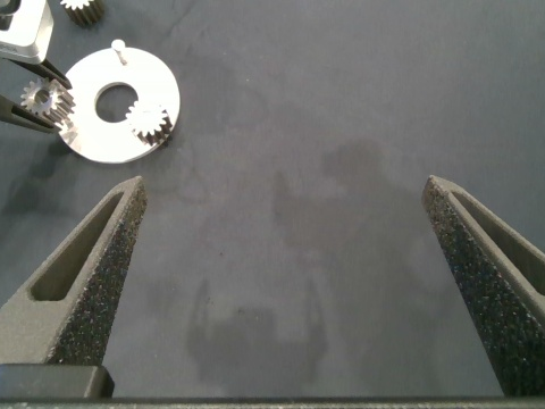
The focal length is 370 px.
Input: Estimate the distance that separates the disc at x=98, y=130 and the held gear at x=50, y=105. (Unit: millimeters) No need to be exact. Format: JSON
Output: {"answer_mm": 52}
Input: How far is the held gear at x=50, y=105 from where the picture was taken, in millimeters? No need to be exact. Format: JSON
Output: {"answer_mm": 340}
Input: The disc at x=98, y=130 — depth, in millimeters? No need to be exact. Format: JSON
Output: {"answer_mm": 380}
Input: Give me the range from the camera to the spot at x=404, y=26. (Unit: millimeters) No need to be exact. Format: JSON
Output: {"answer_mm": 442}
